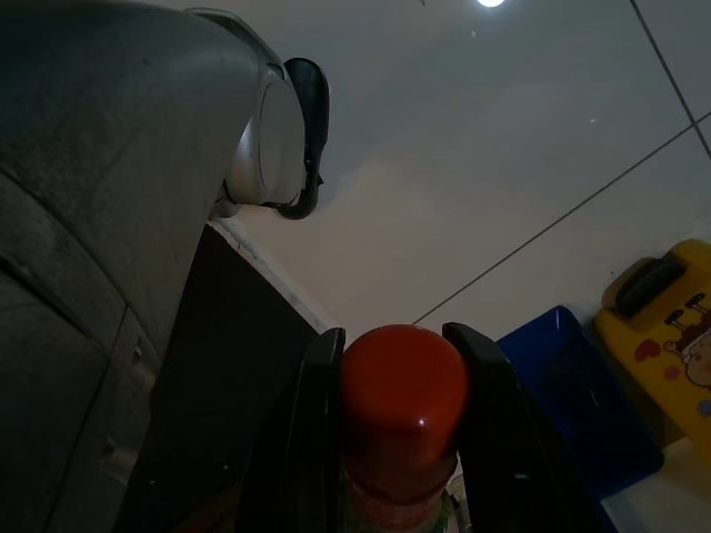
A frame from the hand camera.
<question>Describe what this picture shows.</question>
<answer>A gripper's dark fingers hold something with a rounded red top above a pale tiled floor, with a blue container and a yellow case on one side and a large grey object on the other.</answer>
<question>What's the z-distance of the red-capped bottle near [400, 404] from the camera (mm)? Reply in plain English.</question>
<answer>It's 79 millimeters away.</answer>
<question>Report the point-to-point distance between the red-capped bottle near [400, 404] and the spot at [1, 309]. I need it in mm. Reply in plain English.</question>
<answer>That's roughly 103 millimeters.</answer>
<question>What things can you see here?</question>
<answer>A red-topped object between dark gripper fingers, a blue container, a yellow case with a cartoon on it, a caster wheel, a big grey object and a tiled floor.</answer>
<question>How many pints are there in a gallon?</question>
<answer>8 pints</answer>
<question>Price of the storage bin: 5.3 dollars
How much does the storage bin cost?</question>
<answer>5.3 dollars</answer>
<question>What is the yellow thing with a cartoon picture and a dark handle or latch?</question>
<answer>A yellow case or box</answer>
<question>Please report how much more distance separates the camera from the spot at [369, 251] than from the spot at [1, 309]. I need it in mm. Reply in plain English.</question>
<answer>By about 542 millimeters.</answer>
